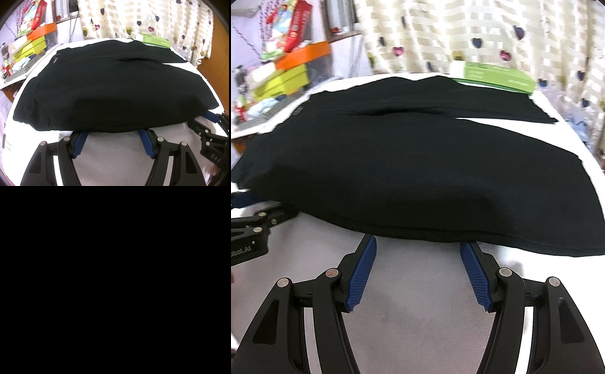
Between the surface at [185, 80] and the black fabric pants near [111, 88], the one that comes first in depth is the black fabric pants near [111, 88].
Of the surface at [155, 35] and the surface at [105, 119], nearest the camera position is the surface at [105, 119].
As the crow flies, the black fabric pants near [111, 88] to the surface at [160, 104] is 3.4 inches.
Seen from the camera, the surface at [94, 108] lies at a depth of 4.9 inches.
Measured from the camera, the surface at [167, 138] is 4.0 inches away.
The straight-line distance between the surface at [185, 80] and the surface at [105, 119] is 9.5 inches.
